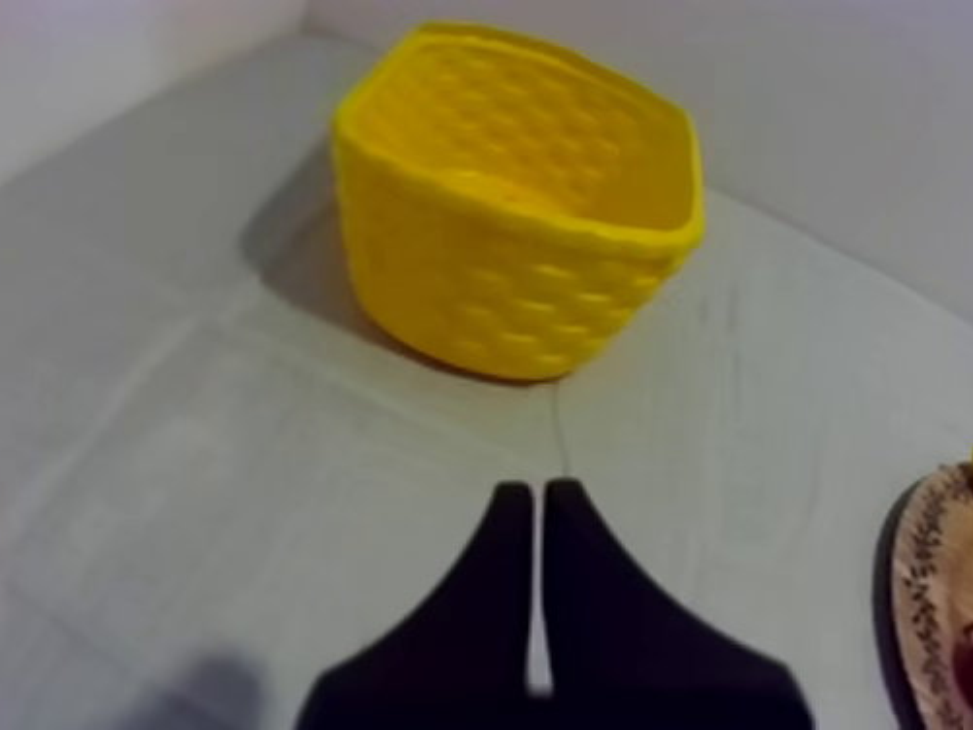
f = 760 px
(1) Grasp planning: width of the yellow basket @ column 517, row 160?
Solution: about 17.3 cm
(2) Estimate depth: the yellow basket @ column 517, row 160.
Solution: about 53.8 cm
